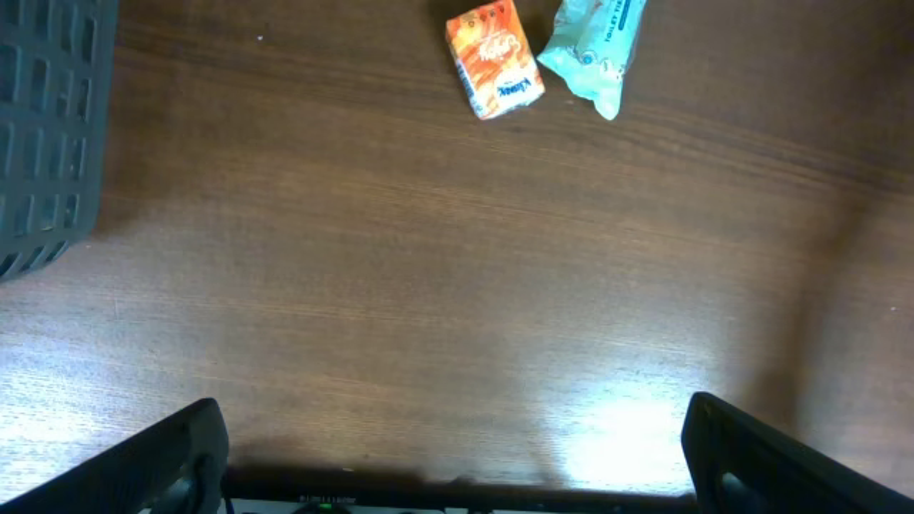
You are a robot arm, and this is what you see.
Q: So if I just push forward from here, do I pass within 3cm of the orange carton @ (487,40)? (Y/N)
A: N
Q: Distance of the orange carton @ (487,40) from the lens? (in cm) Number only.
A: 34.0
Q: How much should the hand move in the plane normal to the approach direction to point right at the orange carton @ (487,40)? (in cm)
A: right: 2.2 and up: 6.6
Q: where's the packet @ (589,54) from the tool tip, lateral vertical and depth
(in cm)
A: right: 9.5, up: 5.7 and forward: 29.6
